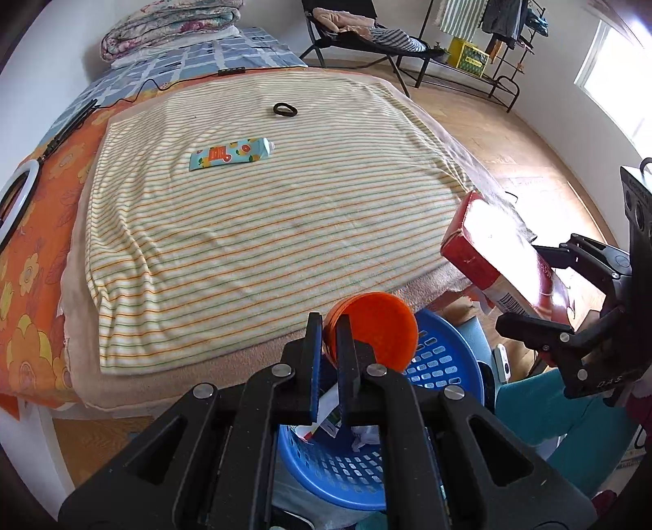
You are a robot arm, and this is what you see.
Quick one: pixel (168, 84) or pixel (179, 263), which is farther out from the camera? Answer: Pixel (168, 84)
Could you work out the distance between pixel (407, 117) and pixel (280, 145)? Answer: About 29.2 cm
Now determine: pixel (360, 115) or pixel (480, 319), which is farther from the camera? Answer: Pixel (480, 319)
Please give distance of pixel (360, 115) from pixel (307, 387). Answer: About 42.2 cm
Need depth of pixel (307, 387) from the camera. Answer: About 7.3 cm
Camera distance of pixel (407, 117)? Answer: About 43.2 cm
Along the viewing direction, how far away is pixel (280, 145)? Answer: About 30.3 cm
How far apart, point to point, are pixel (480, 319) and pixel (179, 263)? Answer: About 69.0 cm
